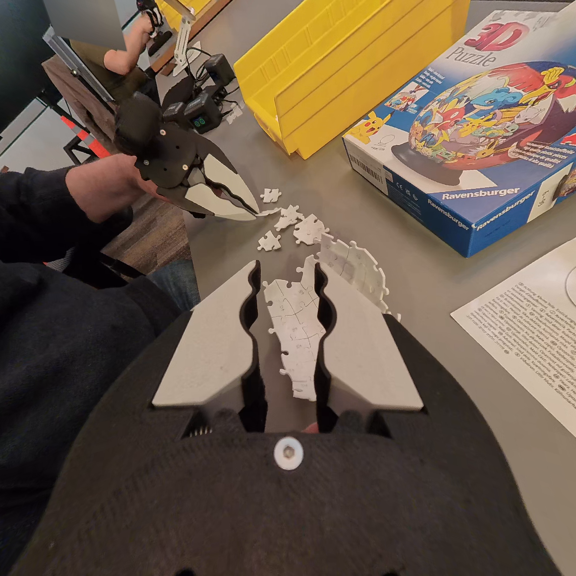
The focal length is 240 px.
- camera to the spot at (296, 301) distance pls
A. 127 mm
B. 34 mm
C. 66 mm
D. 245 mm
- D
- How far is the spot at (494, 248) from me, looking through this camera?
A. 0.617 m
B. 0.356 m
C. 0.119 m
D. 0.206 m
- D
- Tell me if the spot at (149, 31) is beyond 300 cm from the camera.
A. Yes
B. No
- B
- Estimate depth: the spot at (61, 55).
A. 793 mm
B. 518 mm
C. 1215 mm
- C
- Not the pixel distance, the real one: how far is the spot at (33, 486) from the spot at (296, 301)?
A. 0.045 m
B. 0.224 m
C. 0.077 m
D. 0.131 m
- B
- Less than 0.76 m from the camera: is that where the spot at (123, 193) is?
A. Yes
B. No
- A
